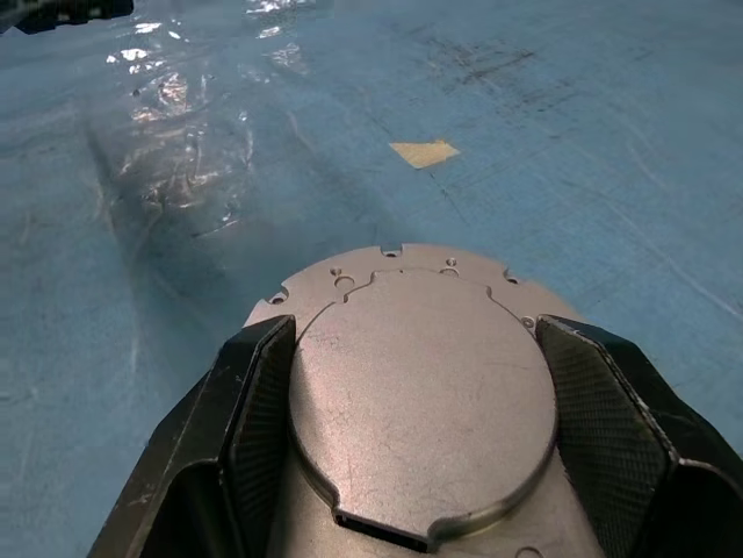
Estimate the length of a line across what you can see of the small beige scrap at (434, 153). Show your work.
Real size ≈ 2.9 cm
Opposite edges: (400, 156), (458, 151)
Size in pixels = sqrt((458 - 400)^2 + (156 - 151)^2) = 58 px
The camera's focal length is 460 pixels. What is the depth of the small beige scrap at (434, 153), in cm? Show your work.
Depth = focal length * real size / size in pixels = 460 * 2.9 / 58 = 23.0 cm
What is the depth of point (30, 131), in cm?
28.3
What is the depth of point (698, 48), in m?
0.271
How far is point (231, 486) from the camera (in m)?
0.062
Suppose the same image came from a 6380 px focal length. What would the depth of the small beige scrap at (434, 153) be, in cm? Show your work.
Depth = focal length * real size / size in pixels = 6380 * 2.9 / 58 = 319.0 cm
